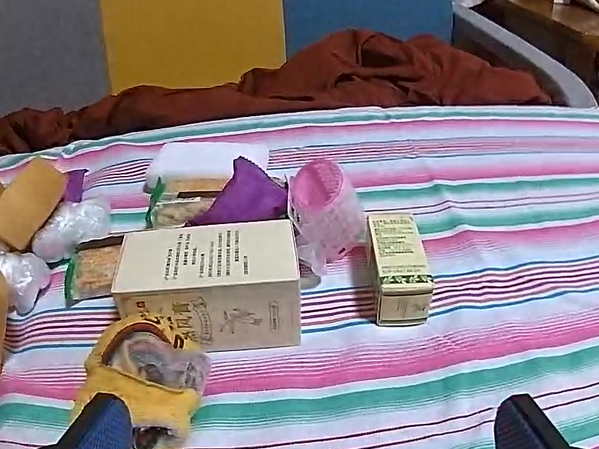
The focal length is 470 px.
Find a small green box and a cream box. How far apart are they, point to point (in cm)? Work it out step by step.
Small green box: pixel (398, 276), depth ≈ 25.9 cm
Cream box: pixel (207, 284), depth ≈ 22.8 cm
Offset in the image plane ≈ 10.0 cm
Depth offset = 25.9 − 22.8 = 3.1 cm
Distance = √(offset in the image plane² + depth offset²) = √(10.0² + 3.1²) = 10.5 cm
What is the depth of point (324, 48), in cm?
61.3
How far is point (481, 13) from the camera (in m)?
1.048
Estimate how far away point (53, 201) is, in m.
0.288
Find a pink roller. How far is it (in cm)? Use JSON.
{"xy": [327, 205], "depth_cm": 26.5}
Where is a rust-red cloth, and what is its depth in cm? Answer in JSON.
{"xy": [307, 82], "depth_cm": 58.5}
